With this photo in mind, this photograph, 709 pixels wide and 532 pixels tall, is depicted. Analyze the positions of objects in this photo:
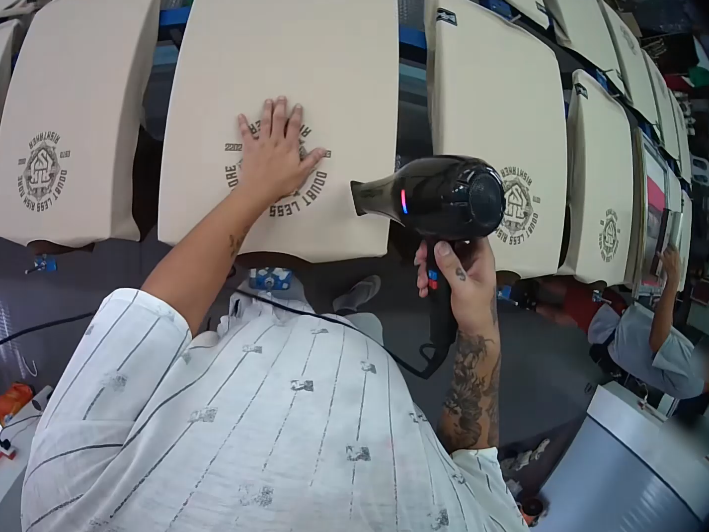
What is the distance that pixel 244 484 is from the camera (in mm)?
144

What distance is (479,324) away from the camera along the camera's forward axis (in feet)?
0.993

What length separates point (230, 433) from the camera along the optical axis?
0.593ft

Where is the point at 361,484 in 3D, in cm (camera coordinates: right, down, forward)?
(1.1, 16.3, 18.7)

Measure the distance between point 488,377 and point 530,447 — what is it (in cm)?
283.3

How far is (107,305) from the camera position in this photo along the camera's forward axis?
0.233m

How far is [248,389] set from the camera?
23.8 centimetres

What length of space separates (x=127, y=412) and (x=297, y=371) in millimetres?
166

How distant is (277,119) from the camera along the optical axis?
43.5cm

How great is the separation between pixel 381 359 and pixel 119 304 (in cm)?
31.3

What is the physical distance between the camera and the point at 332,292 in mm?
1382

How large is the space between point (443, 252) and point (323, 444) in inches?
8.17

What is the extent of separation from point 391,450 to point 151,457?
0.192m

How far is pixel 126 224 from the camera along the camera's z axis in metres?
0.459

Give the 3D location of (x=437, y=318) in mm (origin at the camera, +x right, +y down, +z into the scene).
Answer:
(96, 59, 339)

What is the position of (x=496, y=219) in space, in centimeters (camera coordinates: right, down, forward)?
(13.3, -4.3, 26.0)

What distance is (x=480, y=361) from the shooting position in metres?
0.322
